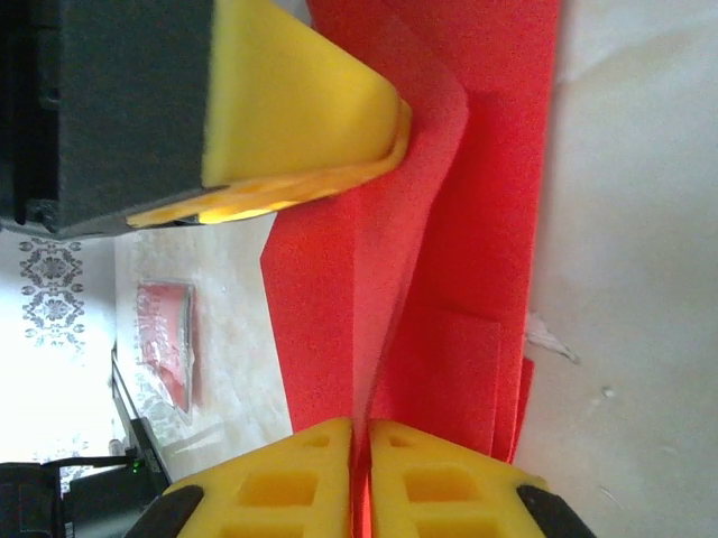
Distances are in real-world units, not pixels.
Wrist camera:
How far do you reckon the spot at pixel 448,423 is from the spot at pixel 545,346?
3.0 cm
Give the depth of the spot at pixel 349,65 relative to the camera.
8.4 cm
What's the distance from my viewpoint to the spot at pixel 143,136?
7.8 cm
